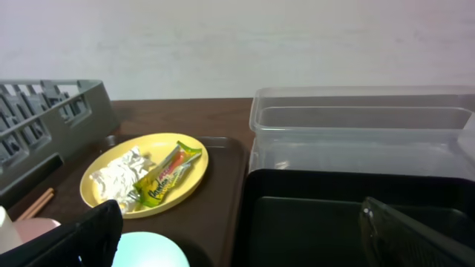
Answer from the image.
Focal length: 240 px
[request] Please report the distance between the fingertips and the yellow plate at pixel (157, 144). No need to be exact.
[reply] around 37cm
